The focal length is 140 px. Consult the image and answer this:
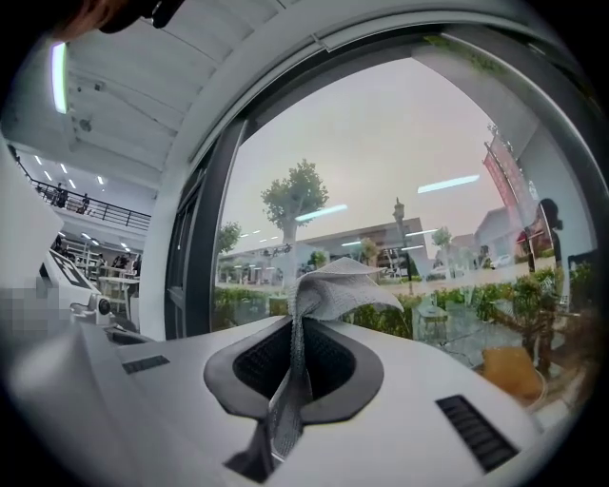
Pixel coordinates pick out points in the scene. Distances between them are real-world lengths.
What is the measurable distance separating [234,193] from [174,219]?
0.985m

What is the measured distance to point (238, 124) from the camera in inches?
34.18

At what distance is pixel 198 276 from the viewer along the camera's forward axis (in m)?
0.589

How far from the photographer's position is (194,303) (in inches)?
21.62

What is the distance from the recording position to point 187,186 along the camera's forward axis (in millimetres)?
1122

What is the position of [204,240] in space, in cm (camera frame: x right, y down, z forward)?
(-50.0, -2.6, 63.7)

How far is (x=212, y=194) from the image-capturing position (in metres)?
0.700

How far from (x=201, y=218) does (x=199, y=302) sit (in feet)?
1.378

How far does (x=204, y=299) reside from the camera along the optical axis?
0.590 m

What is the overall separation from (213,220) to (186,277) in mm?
323

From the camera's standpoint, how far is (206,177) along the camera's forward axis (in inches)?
26.88

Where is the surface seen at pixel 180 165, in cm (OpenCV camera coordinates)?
(-140.7, -90.7, 121.1)

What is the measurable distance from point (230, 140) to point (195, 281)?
0.942 meters

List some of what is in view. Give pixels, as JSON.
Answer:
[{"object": "cloth", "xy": [333, 286]}]

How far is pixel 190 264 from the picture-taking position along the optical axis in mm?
569
